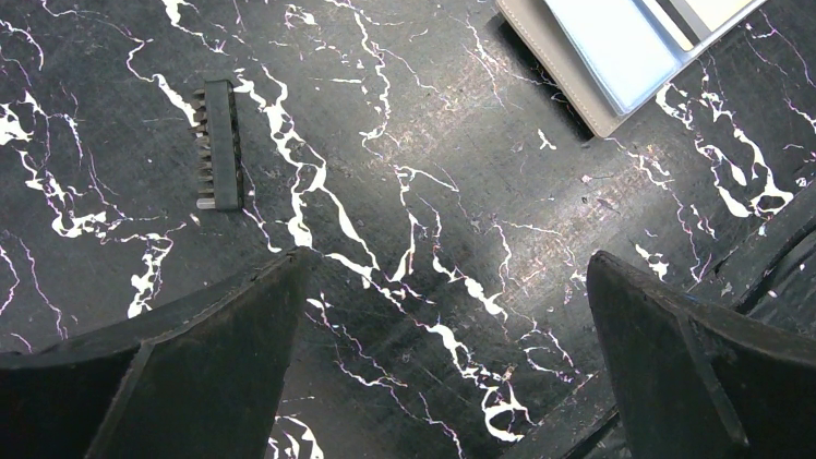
The gripper is, relative to the light blue card in this image, on the left.
Increasing the gripper's distance from the card holder @ (559, 64) requires a lateral move to the left.
Relative to the black bit strip, the gripper is on the right.
Along the image's vertical axis, the black bit strip is displaced from the card holder @ (559, 64) in this direction: down.
